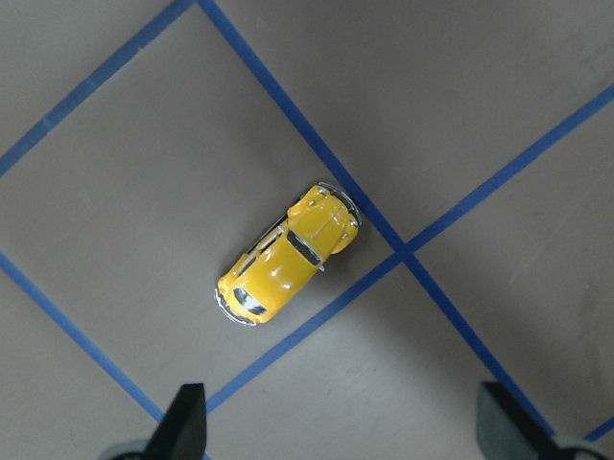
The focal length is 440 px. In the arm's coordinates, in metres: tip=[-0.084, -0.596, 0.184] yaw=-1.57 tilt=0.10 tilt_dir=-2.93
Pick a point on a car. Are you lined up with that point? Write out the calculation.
Car: at (322, 222)
Spot straight below the gripper: (322, 268)
Offset right in the image ≈ 0.000 m
Offset up in the image ≈ 0.032 m
Image right, in the arm's axes = (cos(yaw), sin(yaw)) = (cos(-1.57), sin(-1.57)) = (0.001, -1.000)
Image up, in the arm's axes = (-sin(yaw), cos(yaw)) = (1.000, 0.001)
Move = offset right · image right + offset up · image up = 0.000 · (0.001, -1.000) + 0.032 · (1.000, 0.001) = (0.032, 0.000) m
Target = tip + move = (-0.084, -0.596) + (0.032, 0.000) = (-0.052, -0.596) m
Length of the move = √(0.032² + 0.000²) = 0.032 m
Lined up (within 0.02 m)? 0.032 ≥ 0.02, so no
